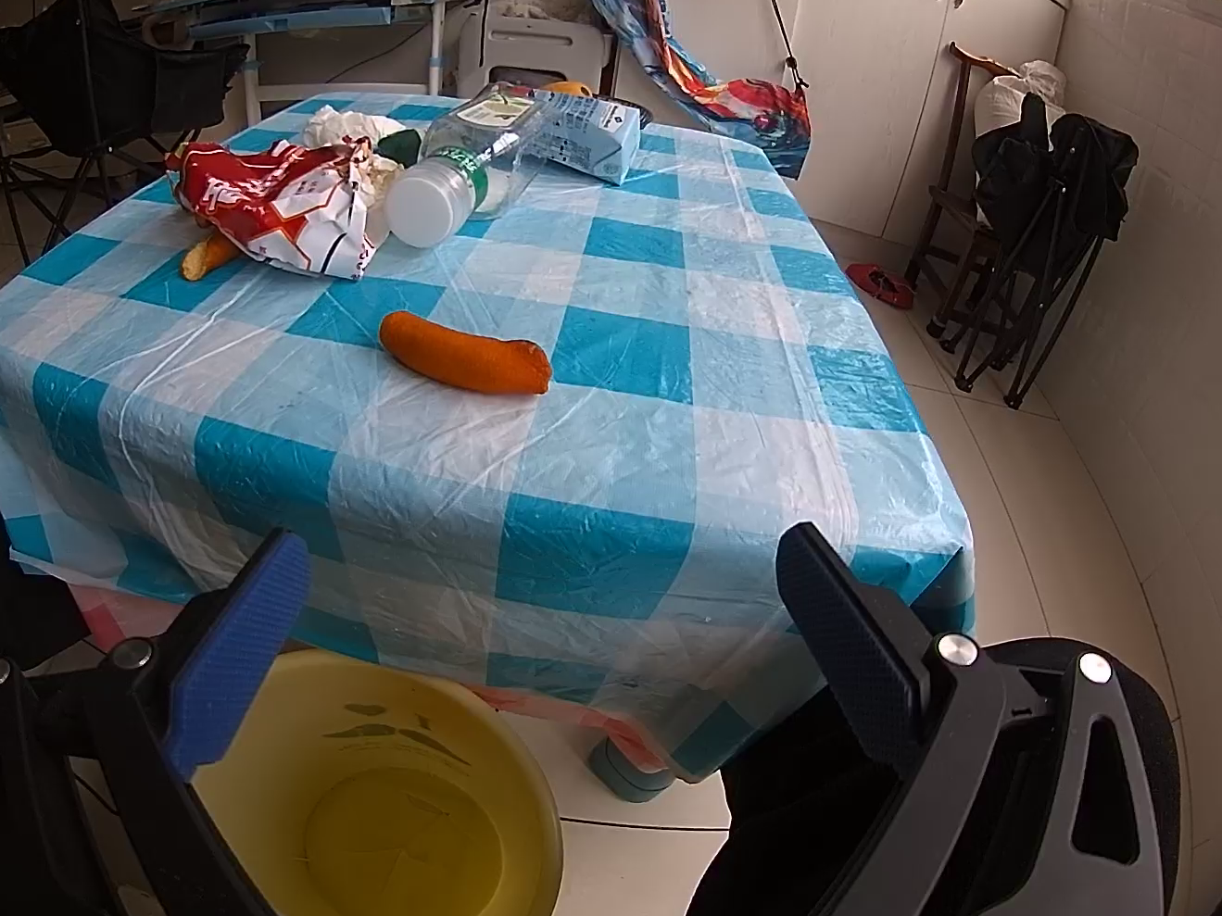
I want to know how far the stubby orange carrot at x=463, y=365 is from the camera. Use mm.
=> 199mm.
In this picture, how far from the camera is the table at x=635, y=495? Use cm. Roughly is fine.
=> 17cm.
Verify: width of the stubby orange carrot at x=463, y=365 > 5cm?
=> Nope.
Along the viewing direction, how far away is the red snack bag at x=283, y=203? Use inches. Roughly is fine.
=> 9in.
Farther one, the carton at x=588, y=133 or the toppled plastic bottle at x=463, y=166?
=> The carton.
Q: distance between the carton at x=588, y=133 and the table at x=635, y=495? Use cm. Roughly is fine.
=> 29cm.
